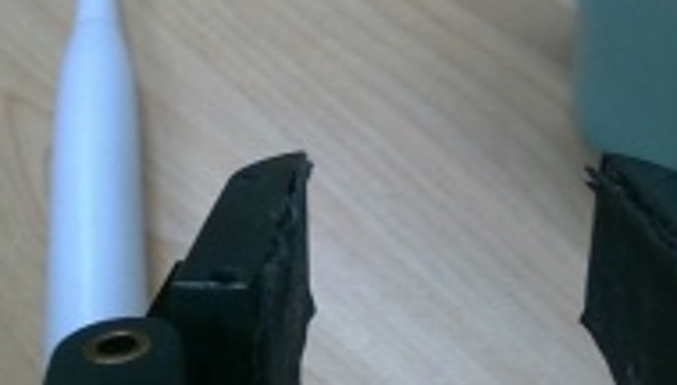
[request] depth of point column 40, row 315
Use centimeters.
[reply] roughly 21.8 centimeters
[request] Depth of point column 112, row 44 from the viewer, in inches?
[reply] roughly 9.6 inches
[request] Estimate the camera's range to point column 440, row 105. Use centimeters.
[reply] roughly 24.1 centimeters
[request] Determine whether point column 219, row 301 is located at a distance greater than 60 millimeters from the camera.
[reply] yep
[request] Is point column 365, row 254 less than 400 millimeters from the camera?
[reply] yep
